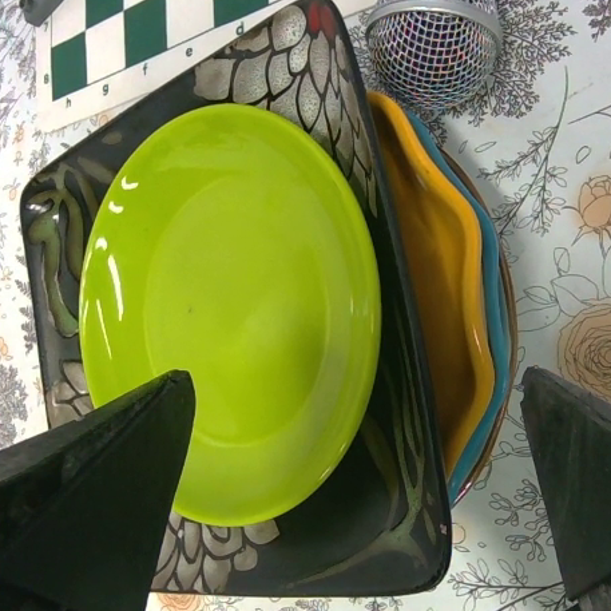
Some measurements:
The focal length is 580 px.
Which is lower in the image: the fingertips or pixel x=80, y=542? In the image, pixel x=80, y=542 appears lower than the fingertips.
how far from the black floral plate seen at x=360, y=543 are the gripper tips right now Straight-line range from the fingertips to the black floral plate seen at x=360, y=543: 65 mm.
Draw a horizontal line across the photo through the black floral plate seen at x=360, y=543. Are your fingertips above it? Yes.
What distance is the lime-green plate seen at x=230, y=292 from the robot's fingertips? The lime-green plate seen at x=230, y=292 sits 82 mm from the gripper's fingertips.
